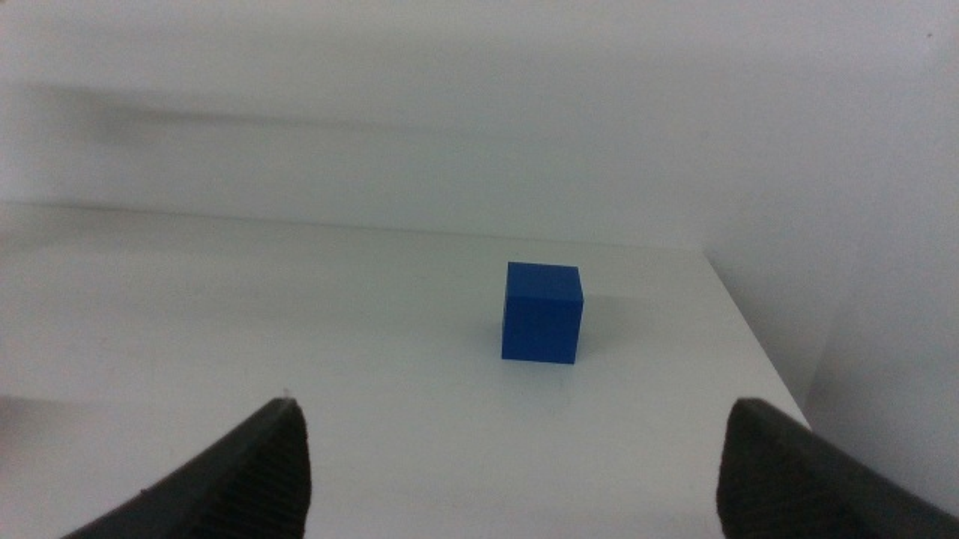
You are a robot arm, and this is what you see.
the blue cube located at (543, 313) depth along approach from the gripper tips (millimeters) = 304
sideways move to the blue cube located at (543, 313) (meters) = right by 0.033
